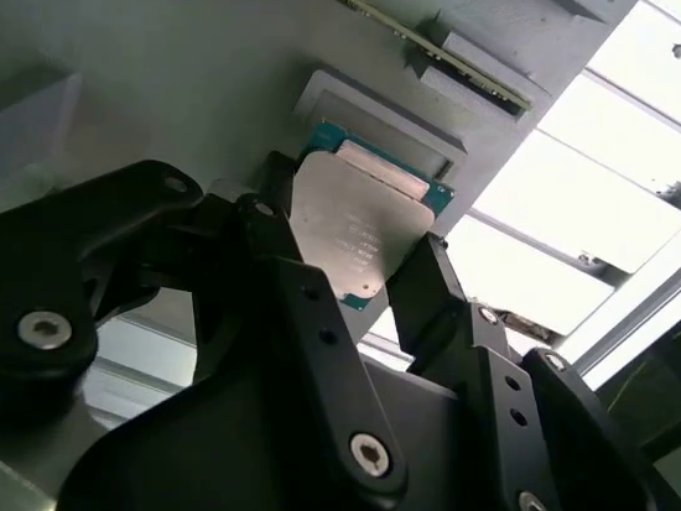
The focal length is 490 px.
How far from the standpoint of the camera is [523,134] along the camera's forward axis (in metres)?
0.168

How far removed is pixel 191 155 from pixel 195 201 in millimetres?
75

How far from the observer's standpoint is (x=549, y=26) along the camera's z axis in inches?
5.83

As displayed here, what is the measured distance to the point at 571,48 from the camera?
152mm

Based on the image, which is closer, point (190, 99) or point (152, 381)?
point (190, 99)

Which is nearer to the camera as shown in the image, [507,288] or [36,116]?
[36,116]

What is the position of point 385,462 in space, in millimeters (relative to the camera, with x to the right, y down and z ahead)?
(6, 27, 65)

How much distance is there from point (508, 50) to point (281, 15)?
71mm

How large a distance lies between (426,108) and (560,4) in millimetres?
48

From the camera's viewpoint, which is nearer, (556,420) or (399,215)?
(556,420)

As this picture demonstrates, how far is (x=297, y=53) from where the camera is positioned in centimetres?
15.4

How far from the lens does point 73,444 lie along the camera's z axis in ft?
0.199

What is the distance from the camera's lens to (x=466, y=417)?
0.300 ft

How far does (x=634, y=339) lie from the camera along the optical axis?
22.7 cm

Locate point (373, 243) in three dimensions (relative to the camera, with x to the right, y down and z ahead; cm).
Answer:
(1.0, -0.4, 15.1)

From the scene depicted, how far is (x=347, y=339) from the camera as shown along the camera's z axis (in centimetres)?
8.3

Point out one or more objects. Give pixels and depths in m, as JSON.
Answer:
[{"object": "grey tray", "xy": [170, 69], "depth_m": 0.156}, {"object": "cpu", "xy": [360, 218], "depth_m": 0.146}]

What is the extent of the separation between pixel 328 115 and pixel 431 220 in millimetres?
46
